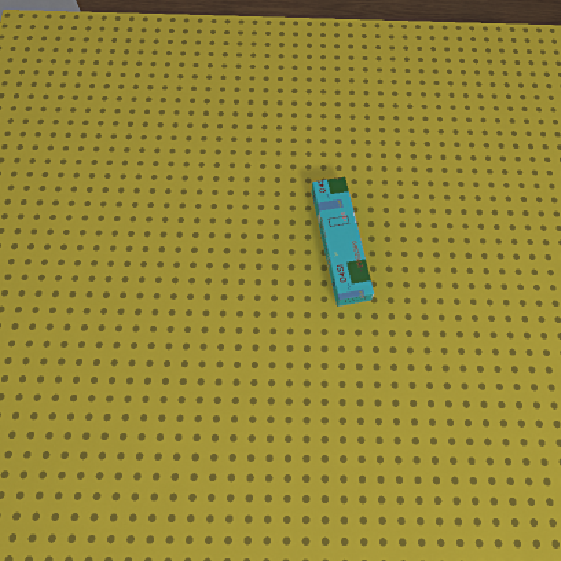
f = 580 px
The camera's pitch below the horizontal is 72°.
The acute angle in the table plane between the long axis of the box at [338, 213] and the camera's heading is 9°.
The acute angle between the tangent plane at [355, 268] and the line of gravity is 90°.
